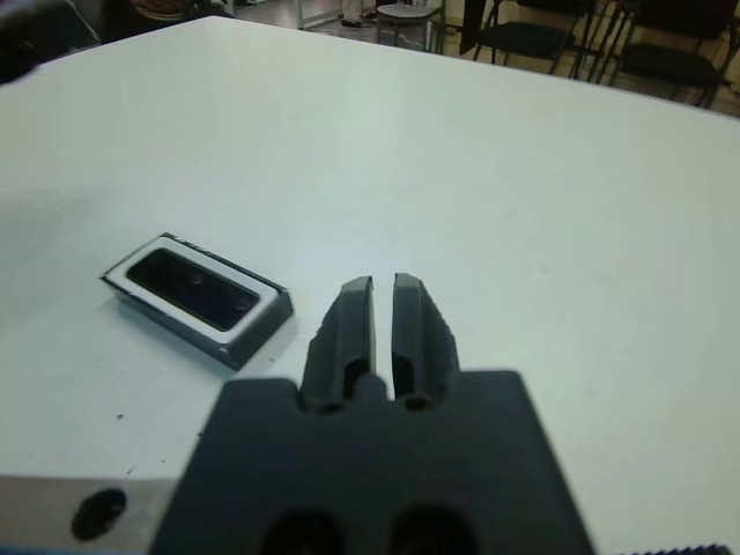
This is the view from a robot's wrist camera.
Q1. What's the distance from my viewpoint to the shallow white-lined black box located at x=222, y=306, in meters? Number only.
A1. 0.191

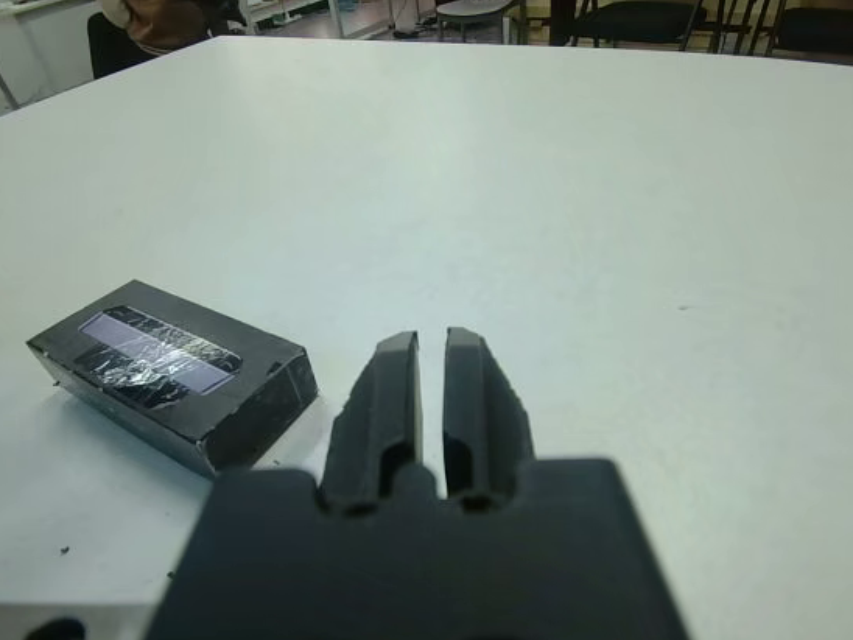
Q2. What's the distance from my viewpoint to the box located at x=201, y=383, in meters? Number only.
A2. 0.178

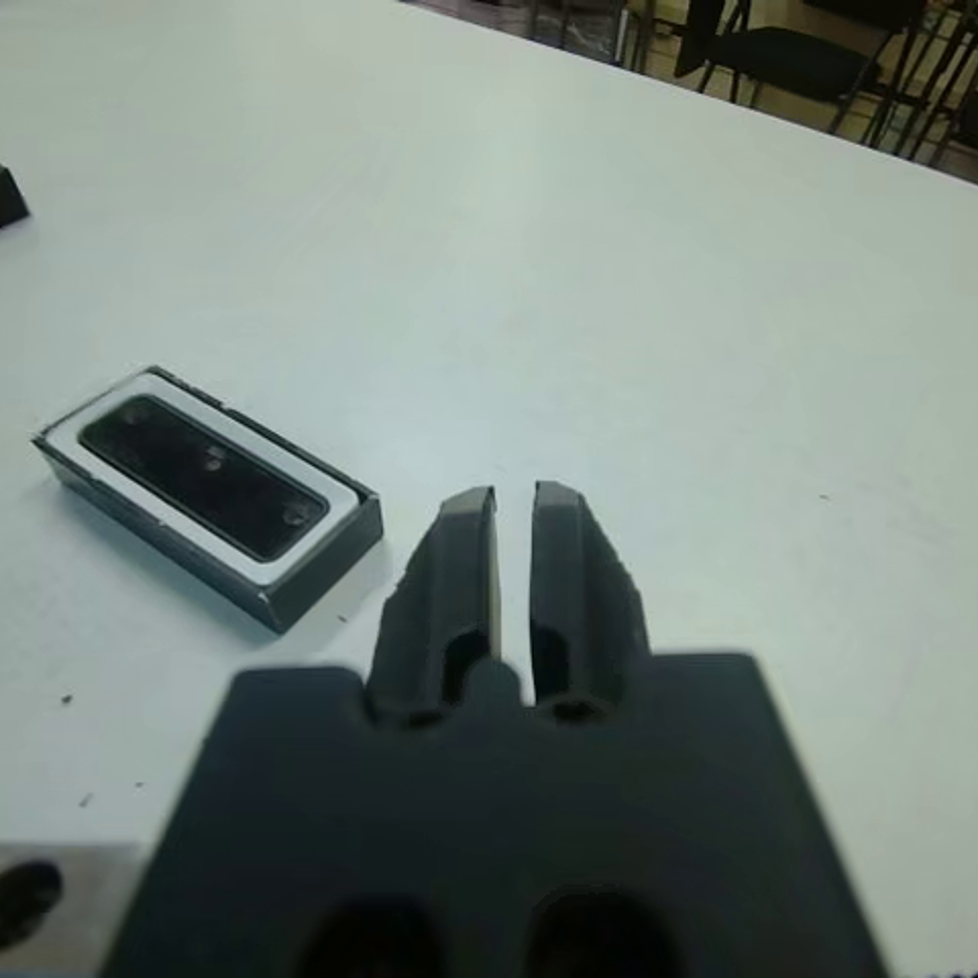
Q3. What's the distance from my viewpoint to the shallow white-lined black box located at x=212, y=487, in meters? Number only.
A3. 0.192

